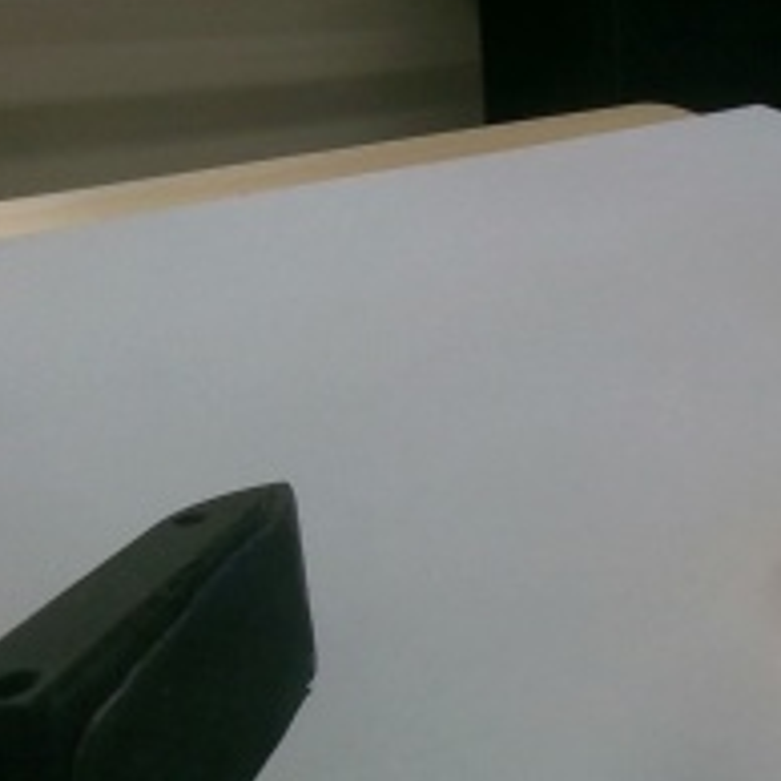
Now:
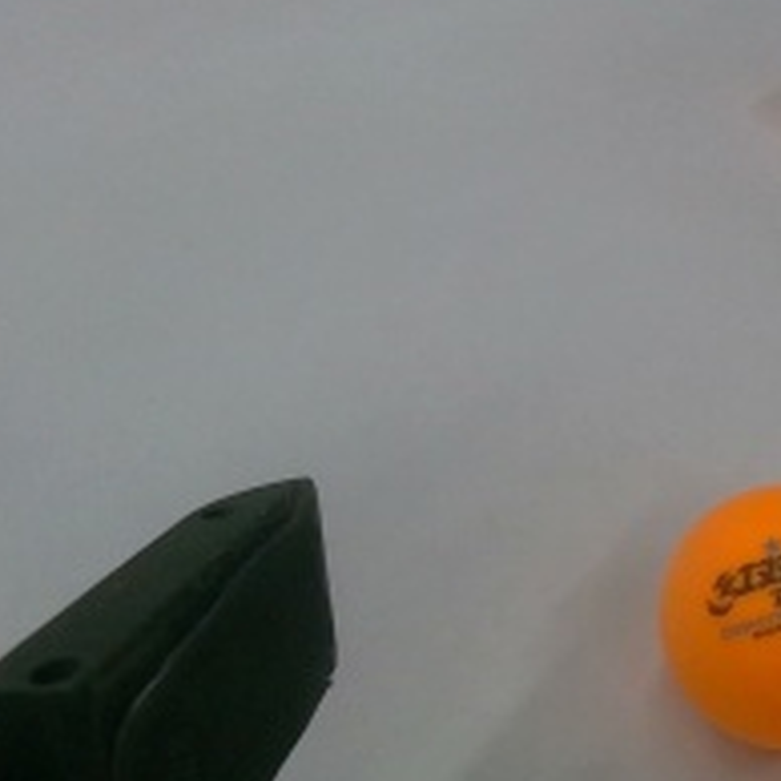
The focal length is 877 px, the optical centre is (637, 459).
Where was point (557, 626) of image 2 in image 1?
[776, 578]
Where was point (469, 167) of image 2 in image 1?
[681, 311]
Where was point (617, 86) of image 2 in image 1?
[778, 264]
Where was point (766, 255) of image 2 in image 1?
out of view
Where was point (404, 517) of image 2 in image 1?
[671, 512]
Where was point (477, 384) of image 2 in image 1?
[706, 442]
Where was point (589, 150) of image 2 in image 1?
[763, 305]
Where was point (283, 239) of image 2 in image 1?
[565, 350]
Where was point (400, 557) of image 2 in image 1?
[672, 533]
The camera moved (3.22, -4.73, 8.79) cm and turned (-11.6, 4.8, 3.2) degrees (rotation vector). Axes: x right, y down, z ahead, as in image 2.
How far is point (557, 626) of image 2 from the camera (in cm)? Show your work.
In image 1: (776, 578)
Lens distortion: small
Without the rotation = (776, 578) rotated by (11.6, -4.8, -3.2) degrees = (702, 394)
Disparity in y = 394 - 626 = -232 px
Pixels from centre = 394 - 459 = -65 px
Depth = (focal length * move down - pixels from centre * move ahead) / disparity = (877 * (-4.73) - (-65) * 8.79) / (-232) = (-4148.21 - (-571.35)) / (-232) = -3576.86 / (-232) = 15.4 cm
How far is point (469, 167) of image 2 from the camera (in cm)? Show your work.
In image 1: (681, 311)
Lens distortion: small
Without the rotation = (681, 311) rotated by (11.6, -4.8, -3.2) degrees = (594, 119)
Disparity in x = 594 - 469 = 125 px
Pixels from centre = 594 - 637 = -43 px
Depth = (focal length * move right - pixels from centre * move ahead) / disparity = (877 * 3.22 - (-43) * 8.79) / 125 = (2823.94 - (-377.97)) / 125 = 3201.91 / 125 = 25.6 cm
